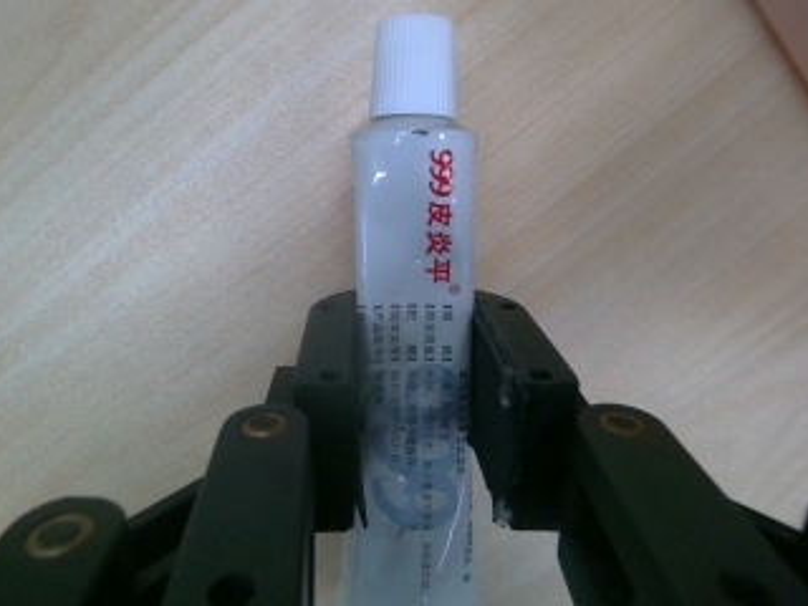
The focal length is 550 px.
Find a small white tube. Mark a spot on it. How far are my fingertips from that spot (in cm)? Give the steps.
Where the fingertips would meet: at (411, 334), depth ≈ 11.2 cm
Small white tube: at (415, 150), depth ≈ 8.7 cm
Forward = object depth - fingertip depth = 8.7 - 11.2 = -2.5 cm
Right of the fingertips ≈ -0.2 cm
Down from the fingertips ≈ -3.1 cm
Distance = √(forward² + right² + down²) = √((-2.5)² + (-0.2)² + (-3.1)²) = 4.0 cm
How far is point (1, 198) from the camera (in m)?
0.115
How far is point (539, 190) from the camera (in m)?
0.125
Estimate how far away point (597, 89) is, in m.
0.124
